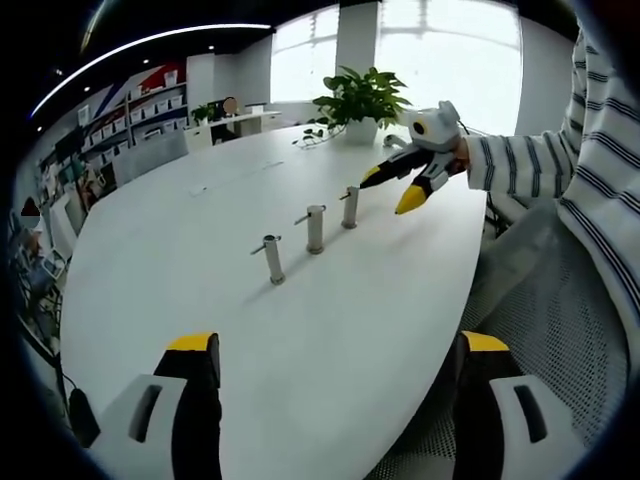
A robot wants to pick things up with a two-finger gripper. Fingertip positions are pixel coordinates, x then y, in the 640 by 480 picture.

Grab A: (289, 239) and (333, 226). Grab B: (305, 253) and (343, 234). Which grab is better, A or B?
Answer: A

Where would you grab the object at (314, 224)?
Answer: [[289, 237], [327, 222]]

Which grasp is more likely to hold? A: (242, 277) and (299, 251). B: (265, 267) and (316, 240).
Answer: A

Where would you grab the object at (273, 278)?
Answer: [[254, 276], [286, 250]]

